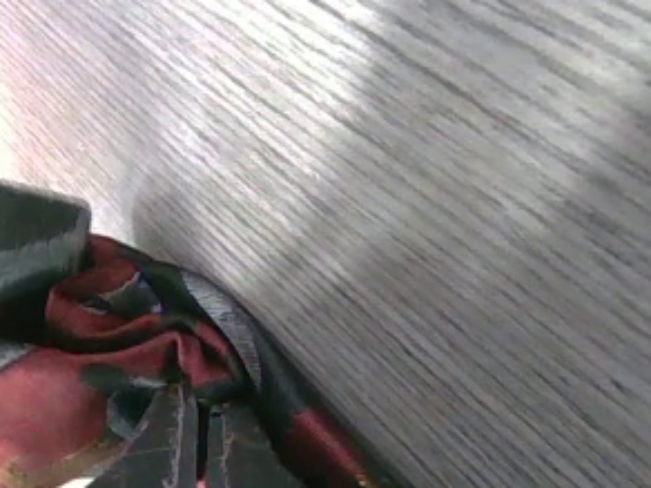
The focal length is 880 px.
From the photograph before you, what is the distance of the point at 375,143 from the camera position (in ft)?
0.341

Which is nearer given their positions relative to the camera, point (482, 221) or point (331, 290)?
point (482, 221)

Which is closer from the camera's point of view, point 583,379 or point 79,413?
point 583,379

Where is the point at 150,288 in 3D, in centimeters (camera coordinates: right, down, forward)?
(-3.0, 0.8, 14.9)

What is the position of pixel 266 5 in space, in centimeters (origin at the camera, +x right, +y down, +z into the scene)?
(-0.8, -2.9, 11.0)

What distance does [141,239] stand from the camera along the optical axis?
0.161 meters

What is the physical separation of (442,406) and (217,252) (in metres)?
0.048

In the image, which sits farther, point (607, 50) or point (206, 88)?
point (206, 88)

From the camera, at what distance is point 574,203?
8.6cm

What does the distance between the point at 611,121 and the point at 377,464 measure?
0.216 feet

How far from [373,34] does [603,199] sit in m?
0.031

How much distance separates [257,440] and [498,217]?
46mm

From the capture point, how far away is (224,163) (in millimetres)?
130

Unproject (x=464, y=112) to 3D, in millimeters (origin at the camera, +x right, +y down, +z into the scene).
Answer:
(14, -13, 92)

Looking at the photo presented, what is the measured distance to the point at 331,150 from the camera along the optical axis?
4.34 inches

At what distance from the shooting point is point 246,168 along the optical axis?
0.126 metres

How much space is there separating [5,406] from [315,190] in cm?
6.0

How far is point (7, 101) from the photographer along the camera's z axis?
18.7 centimetres

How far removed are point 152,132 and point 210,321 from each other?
0.107 feet

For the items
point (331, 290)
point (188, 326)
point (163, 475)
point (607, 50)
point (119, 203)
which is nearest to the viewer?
point (607, 50)

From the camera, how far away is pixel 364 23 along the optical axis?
9.8 cm

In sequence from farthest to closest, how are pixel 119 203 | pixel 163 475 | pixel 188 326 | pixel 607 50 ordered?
pixel 119 203 → pixel 188 326 → pixel 163 475 → pixel 607 50

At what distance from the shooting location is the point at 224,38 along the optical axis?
0.119 metres
